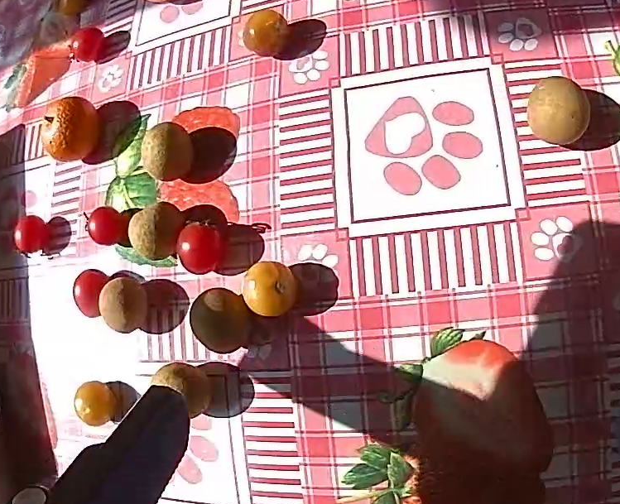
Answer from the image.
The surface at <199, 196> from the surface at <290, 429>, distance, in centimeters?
11.3 centimeters
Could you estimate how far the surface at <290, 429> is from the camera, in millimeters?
204 millimeters
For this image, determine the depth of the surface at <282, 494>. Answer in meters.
0.201 meters
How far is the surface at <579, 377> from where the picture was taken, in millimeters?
167 millimeters
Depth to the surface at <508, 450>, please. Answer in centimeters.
17.2 centimeters
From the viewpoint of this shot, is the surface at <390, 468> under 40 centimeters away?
yes
